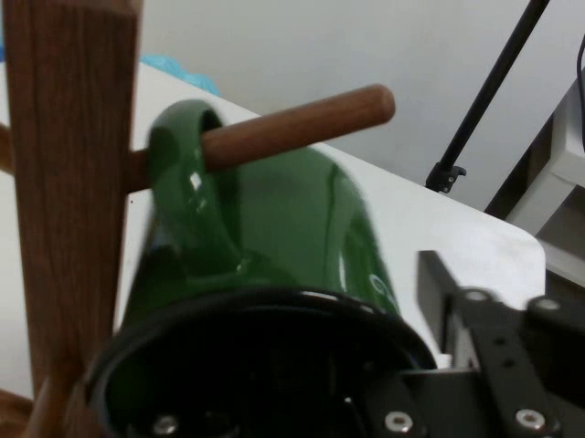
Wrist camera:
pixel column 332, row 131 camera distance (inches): 4.9
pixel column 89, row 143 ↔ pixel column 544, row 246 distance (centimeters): 109.2
